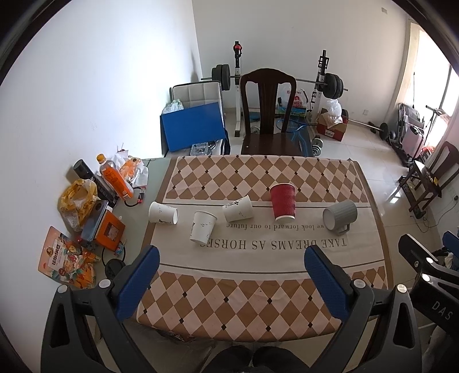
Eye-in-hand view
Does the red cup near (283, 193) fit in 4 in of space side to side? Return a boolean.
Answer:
True
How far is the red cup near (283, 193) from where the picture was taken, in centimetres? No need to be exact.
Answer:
Roughly 55 cm
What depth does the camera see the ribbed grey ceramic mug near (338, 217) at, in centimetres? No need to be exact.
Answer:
Roughly 48 cm
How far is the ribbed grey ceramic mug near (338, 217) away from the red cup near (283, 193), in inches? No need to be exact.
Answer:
Roughly 8 in
